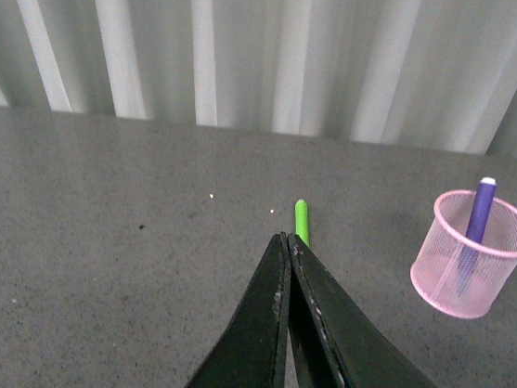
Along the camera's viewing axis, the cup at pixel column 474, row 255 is 32.6 cm out.
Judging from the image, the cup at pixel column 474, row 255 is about 12.8 cm long.
